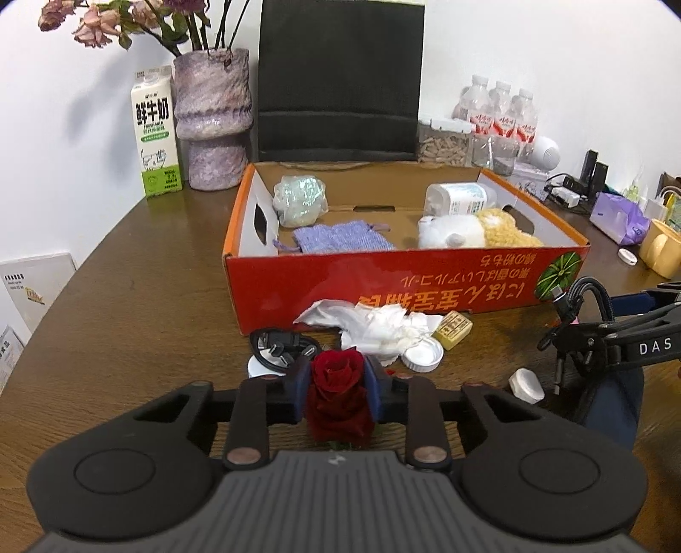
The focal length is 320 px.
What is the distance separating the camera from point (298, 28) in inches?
14.33

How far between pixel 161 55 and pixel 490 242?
654mm

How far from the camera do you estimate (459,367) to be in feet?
0.712

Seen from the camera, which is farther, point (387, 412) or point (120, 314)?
point (120, 314)

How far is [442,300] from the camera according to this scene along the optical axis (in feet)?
0.797

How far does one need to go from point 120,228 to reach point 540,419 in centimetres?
51.7

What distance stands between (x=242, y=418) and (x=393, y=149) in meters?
0.505

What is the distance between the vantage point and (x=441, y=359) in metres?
0.224

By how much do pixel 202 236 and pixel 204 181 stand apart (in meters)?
0.174

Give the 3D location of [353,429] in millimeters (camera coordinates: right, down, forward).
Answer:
(7, 63, 129)

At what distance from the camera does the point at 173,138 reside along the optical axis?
1.490 ft

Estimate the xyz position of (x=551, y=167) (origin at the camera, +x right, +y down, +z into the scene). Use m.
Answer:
(0.489, -0.267, 0.571)

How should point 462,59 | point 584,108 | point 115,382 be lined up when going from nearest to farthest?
point 115,382
point 462,59
point 584,108

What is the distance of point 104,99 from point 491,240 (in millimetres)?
746

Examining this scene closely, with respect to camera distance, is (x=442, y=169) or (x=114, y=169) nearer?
(x=442, y=169)

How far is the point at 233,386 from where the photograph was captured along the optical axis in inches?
7.83

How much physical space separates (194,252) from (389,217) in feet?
0.828

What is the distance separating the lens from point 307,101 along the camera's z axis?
0.435 m

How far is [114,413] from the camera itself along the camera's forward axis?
16.8 centimetres

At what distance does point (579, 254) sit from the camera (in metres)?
0.242

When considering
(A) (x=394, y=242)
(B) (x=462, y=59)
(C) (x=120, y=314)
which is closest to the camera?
(C) (x=120, y=314)

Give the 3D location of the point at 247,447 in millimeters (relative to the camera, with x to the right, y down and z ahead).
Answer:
(-20, 36, 62)

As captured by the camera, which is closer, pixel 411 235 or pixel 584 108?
pixel 411 235
